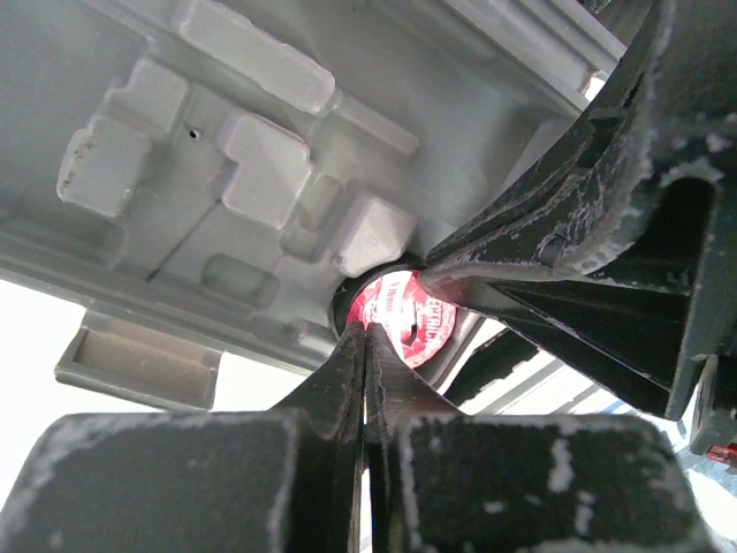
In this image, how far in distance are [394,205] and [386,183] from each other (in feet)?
0.033

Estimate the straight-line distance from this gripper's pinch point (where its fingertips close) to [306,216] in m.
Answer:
0.044

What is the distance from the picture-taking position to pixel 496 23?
12.5cm

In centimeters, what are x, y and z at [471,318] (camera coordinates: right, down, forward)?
(3.6, 1.5, 16.3)

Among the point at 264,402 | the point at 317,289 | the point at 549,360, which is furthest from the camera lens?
the point at 549,360

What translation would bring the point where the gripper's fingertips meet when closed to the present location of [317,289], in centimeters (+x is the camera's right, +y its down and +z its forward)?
(-1.7, -1.4, 0.8)

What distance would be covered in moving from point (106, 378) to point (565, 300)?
121mm

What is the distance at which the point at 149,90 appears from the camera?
117 mm

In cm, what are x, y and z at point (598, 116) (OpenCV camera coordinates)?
(4.2, -2.9, 8.2)

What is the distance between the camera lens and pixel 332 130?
0.139 metres

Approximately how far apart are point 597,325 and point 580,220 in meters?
0.046

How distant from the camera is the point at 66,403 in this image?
0.160 meters

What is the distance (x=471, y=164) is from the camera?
0.157 meters

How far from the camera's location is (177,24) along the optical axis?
114 millimetres

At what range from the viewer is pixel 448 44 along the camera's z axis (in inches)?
5.27

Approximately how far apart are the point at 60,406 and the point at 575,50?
0.684 ft

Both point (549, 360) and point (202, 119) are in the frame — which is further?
point (549, 360)

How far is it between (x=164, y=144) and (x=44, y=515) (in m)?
0.112

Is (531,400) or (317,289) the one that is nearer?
(317,289)

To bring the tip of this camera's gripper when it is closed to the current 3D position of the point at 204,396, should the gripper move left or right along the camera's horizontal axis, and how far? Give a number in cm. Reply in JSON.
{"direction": "left", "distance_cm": 4.8}

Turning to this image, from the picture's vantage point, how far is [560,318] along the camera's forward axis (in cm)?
11.2

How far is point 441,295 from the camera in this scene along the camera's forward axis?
14.7 cm

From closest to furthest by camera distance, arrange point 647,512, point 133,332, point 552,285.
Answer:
point 647,512
point 552,285
point 133,332

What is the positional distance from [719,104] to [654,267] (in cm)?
3.4

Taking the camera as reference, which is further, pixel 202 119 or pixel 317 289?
pixel 317 289

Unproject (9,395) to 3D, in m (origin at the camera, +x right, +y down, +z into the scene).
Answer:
(-0.125, 0.041, 0.153)

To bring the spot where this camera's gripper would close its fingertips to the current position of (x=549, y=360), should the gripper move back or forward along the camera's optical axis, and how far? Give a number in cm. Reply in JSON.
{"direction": "forward", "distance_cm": 6.0}
